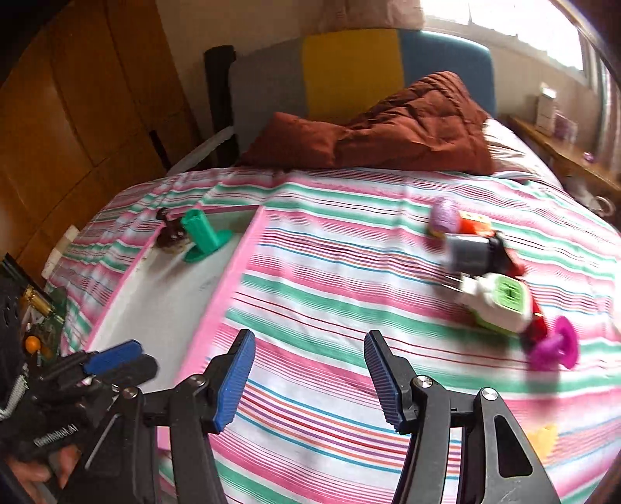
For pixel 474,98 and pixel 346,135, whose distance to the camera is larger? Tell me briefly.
I'd go with pixel 474,98.

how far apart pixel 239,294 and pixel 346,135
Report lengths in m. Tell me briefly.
Approximately 0.329 metres.

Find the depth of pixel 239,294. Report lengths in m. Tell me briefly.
Depth: 0.251 metres.

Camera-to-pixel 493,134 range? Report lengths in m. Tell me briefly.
I'd say 0.397 metres.

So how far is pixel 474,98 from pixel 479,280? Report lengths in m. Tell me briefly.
Looks like 0.864 metres.

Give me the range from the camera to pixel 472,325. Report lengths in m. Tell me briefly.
It's about 0.185 metres away.

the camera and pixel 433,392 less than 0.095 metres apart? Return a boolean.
true

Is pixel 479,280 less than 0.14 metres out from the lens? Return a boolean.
false

